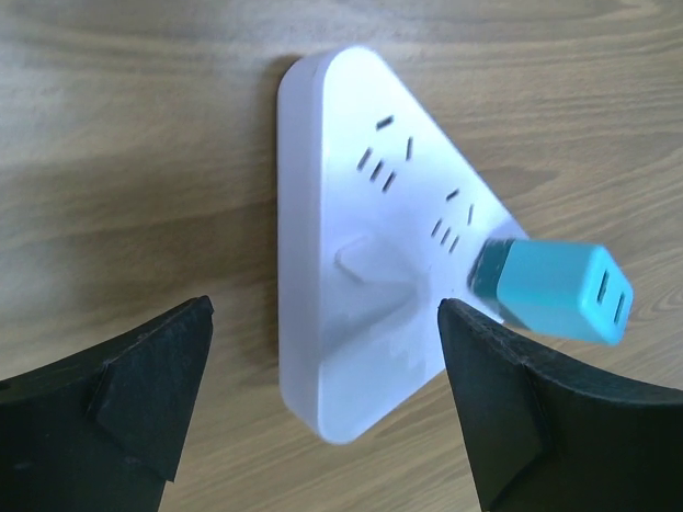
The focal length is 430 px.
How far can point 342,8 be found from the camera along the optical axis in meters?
0.15

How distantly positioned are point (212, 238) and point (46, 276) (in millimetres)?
54

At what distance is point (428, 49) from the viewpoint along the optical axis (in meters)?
0.17

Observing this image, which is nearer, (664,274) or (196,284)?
(196,284)

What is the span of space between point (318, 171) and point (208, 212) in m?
0.05

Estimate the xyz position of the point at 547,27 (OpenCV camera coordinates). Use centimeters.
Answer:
(9.4, -10.4, 19.4)

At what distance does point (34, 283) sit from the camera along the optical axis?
137 mm

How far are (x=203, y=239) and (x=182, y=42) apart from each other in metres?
0.07

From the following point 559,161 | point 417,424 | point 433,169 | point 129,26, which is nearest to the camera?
point 129,26

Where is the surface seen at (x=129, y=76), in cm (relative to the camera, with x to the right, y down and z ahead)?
(-6.4, -5.5, 13.0)

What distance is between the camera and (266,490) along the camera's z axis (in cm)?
21.7

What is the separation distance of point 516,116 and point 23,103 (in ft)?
0.64

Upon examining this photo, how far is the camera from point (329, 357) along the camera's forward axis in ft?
0.47

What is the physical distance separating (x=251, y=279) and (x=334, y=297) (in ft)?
0.15

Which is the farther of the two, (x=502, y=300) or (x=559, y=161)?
(x=559, y=161)

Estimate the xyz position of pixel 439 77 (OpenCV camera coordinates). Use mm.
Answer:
(40, -74, 178)

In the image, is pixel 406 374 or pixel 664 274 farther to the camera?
pixel 664 274

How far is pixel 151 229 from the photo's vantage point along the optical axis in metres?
0.15

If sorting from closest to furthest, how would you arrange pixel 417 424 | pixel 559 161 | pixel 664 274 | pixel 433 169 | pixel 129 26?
pixel 129 26 → pixel 433 169 → pixel 559 161 → pixel 417 424 → pixel 664 274

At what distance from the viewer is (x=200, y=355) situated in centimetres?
13.9

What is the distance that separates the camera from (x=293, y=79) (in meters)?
0.14

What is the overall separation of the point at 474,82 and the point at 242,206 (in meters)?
0.11

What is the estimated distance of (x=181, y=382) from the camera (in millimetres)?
122
